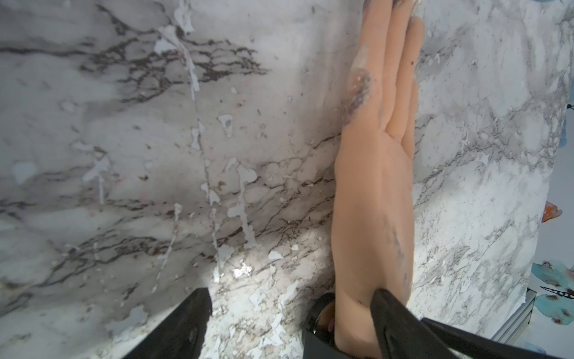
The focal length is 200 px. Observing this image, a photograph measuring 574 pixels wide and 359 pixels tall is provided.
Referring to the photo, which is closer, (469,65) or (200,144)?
(200,144)

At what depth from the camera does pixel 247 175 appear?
0.105 meters

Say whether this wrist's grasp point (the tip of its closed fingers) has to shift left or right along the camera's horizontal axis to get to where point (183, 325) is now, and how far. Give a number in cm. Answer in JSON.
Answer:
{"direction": "left", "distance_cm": 3.9}

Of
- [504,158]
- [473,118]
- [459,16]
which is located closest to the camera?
[459,16]

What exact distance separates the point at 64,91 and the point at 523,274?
68.1cm

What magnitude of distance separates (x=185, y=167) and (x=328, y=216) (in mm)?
90

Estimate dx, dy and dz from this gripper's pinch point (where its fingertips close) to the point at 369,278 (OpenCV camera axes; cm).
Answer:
(3.9, -0.7, 0.4)

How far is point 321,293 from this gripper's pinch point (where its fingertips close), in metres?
0.060

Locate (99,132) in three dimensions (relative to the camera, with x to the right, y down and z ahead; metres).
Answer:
(-0.072, -0.018, 0.076)

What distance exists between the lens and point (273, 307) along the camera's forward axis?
127mm

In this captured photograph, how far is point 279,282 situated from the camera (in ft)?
0.414

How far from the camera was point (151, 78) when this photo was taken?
81mm

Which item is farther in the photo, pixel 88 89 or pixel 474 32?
pixel 474 32

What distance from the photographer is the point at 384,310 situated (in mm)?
79

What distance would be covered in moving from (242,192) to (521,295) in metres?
0.657

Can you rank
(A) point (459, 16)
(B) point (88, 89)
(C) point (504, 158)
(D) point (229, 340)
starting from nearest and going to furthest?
(B) point (88, 89), (D) point (229, 340), (A) point (459, 16), (C) point (504, 158)

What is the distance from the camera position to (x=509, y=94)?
0.784ft

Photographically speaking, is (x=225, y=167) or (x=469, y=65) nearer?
(x=225, y=167)

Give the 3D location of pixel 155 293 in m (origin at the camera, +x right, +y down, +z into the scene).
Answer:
(-0.063, 0.048, 0.094)

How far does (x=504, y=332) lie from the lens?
41.0cm

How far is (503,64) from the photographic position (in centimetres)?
21.9

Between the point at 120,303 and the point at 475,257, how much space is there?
0.378m

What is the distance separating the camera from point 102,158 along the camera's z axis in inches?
3.06

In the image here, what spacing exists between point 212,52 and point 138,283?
10.2 cm

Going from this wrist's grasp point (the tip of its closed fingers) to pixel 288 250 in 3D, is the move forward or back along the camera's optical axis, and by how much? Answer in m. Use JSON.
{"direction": "forward", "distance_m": 0.030}

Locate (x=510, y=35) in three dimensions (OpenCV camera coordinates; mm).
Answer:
(238, -149, 216)
